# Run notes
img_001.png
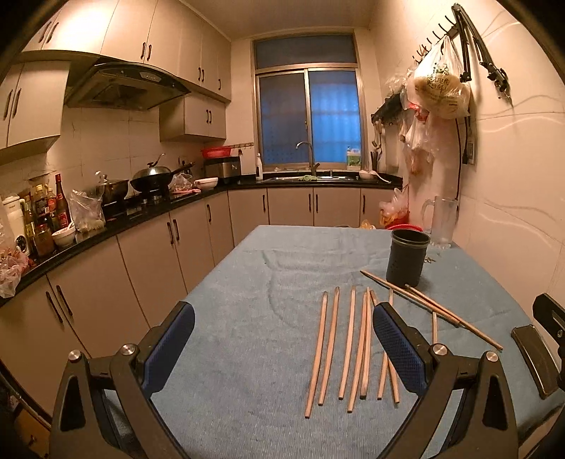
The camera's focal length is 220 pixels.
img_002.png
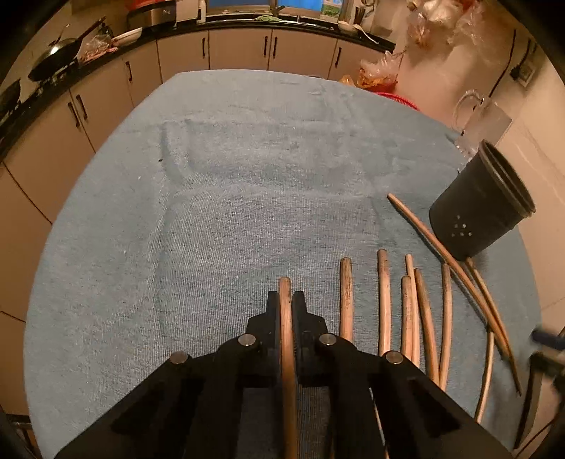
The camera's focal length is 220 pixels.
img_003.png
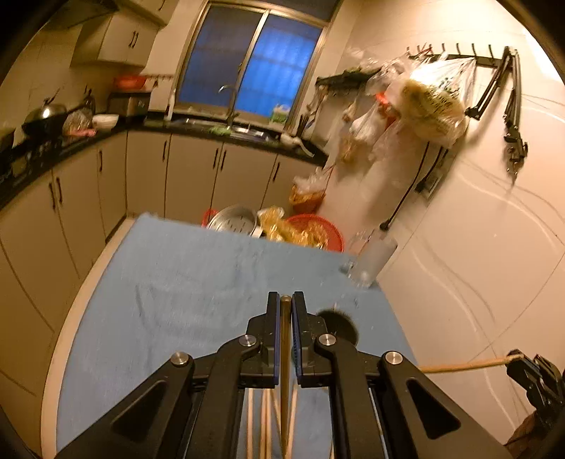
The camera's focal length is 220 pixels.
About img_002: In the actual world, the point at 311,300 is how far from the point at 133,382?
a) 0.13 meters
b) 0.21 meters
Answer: a) 0.13 meters
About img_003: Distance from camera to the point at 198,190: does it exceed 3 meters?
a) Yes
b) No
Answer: b) No
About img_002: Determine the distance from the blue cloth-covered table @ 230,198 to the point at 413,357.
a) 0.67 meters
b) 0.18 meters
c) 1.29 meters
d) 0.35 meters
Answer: b) 0.18 meters
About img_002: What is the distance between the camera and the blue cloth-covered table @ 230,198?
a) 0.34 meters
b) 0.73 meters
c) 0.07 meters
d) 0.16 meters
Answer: d) 0.16 meters
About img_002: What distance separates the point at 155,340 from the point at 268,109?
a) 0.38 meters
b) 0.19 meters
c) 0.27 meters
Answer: c) 0.27 meters
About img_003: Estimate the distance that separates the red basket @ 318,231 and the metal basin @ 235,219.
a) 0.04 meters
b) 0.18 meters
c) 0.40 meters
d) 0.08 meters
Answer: c) 0.40 meters
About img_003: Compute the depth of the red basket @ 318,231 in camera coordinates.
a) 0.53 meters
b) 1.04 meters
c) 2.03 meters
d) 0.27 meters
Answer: b) 1.04 meters
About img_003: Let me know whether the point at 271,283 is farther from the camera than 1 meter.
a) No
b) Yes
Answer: a) No
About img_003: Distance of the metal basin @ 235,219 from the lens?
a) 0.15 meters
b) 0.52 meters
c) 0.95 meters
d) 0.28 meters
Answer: c) 0.95 meters
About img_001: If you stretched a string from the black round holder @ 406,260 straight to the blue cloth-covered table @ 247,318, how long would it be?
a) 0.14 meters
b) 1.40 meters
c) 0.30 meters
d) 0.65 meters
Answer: c) 0.30 meters
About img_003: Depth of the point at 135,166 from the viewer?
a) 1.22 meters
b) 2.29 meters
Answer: a) 1.22 meters
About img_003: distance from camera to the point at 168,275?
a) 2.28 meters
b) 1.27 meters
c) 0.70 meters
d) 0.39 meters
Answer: d) 0.39 meters
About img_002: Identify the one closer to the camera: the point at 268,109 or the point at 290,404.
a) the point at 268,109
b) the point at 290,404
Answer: b) the point at 290,404
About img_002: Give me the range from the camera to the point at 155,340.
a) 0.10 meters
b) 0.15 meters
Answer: a) 0.10 meters
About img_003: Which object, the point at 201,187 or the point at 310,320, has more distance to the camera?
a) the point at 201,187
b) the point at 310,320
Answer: a) the point at 201,187
